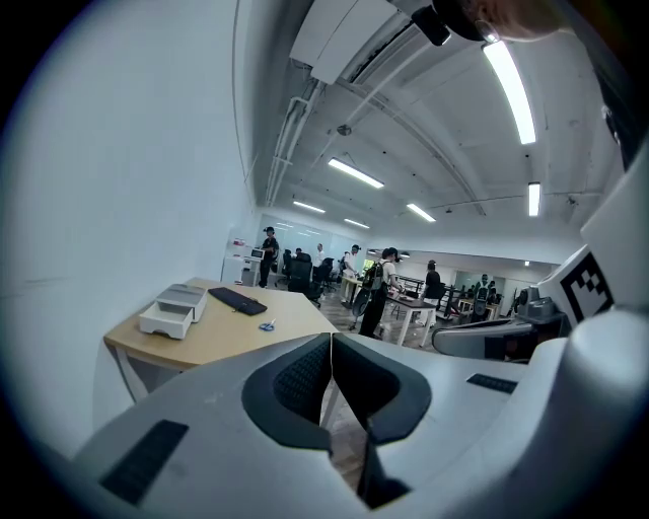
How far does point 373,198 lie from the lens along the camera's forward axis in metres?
4.992

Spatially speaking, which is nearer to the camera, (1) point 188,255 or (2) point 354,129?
(1) point 188,255

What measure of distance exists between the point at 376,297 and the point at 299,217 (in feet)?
13.404

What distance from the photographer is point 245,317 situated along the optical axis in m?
0.705

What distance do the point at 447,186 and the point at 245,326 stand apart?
4.607 m

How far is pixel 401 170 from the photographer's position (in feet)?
10.357

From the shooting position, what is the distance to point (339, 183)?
4.626 metres

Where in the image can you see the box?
(173,308)

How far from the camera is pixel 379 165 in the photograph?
3.229 m

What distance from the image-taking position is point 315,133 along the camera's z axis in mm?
2561

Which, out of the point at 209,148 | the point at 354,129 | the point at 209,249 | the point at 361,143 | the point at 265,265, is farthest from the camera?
the point at 265,265

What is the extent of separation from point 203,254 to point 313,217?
4428 millimetres

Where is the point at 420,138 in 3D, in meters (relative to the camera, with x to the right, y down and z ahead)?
(1.464, -1.921, 1.809)

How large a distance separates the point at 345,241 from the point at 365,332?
3768mm

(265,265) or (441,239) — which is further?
(441,239)

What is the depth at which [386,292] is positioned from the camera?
7.042 ft

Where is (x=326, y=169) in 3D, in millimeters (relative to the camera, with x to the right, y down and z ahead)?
(-34, -2548, 3946)

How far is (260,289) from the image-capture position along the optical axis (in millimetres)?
1250
